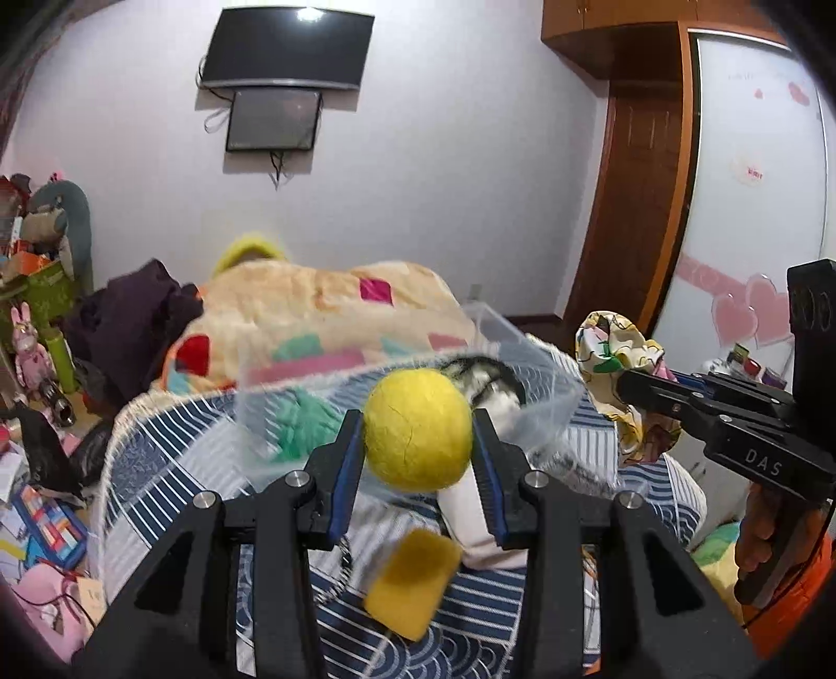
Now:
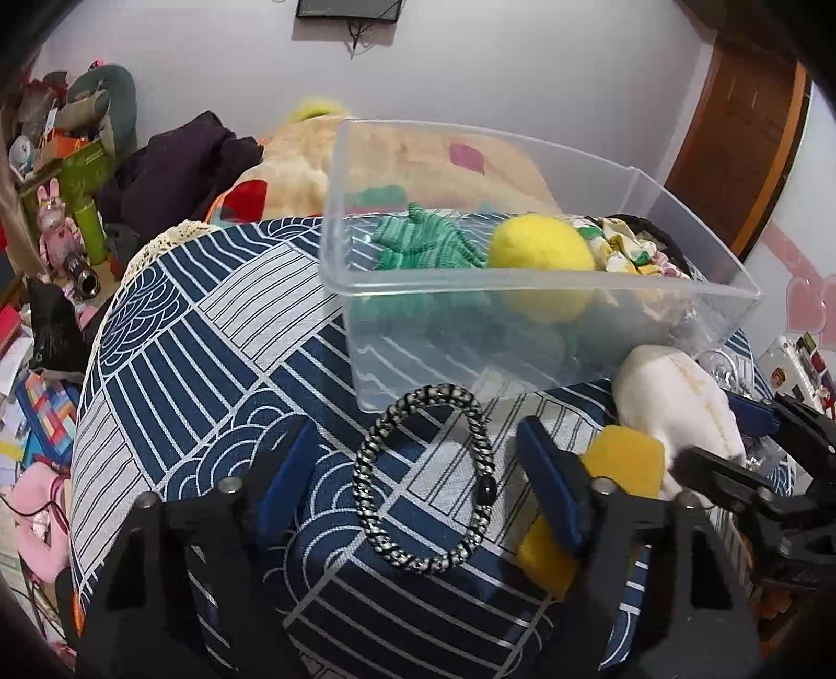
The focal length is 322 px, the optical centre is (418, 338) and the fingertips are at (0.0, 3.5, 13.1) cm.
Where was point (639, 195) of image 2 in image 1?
[489, 323]
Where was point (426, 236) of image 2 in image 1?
[305, 417]
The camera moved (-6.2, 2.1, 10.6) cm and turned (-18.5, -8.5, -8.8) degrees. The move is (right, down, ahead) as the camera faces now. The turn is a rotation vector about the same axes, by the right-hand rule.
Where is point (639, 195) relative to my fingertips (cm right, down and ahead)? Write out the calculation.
Match in image 1: (489, 323)
Lens distortion: too large to triangulate
Depth by eye ≈ 21.4 cm
Right of the camera ≈ 19.6 cm
Down from the camera ≈ -12.7 cm
Offset = (right, down, depth) - fingertips = (19.6, -12.7, 21.4) - (0.0, 3.5, 13.1) = (19.6, -16.2, 8.3) cm
Would closing now pinch that exact spot? no
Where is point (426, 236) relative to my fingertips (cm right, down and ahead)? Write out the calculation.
Match in image 1: (305, 417)
Lens distortion: too large to triangulate
Depth by eye ≈ 15.3 cm
Right of the camera ≈ 0.4 cm
Down from the camera ≈ -5.0 cm
Offset = (right, down, depth) - fingertips = (0.4, -5.0, 15.3) - (0.0, 3.5, 13.1) = (0.4, -8.5, 2.2) cm
Would closing now pinch that exact spot? no
